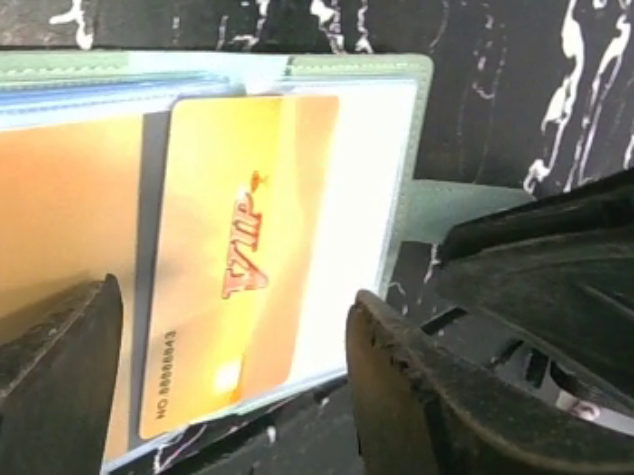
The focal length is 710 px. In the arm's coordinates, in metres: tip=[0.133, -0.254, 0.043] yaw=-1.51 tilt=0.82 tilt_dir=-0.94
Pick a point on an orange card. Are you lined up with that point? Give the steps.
Orange card: pixel (245, 156)
Going straight down, the gripper lands at: (172, 268)
Offset right in the image ≈ 0.022 m
Offset up in the image ≈ 0.022 m
Image right, in the arm's axes = (cos(yaw), sin(yaw)) = (cos(-1.51), sin(-1.51)) = (0.061, -0.998)
Image up, in the arm's axes = (-sin(yaw), cos(yaw)) = (0.998, 0.061)
Move = offset right × image right + offset up × image up = 0.022 × (0.061, -0.998) + 0.022 × (0.998, 0.061) = (0.023, -0.021) m
Target = tip + move = (0.133, -0.254) + (0.023, -0.021) = (0.156, -0.275) m
Distance to move = √(0.023² + (-0.021)²) = 0.031 m
Lined up (within 0.02 m)? 0.031 ≥ 0.02, so no
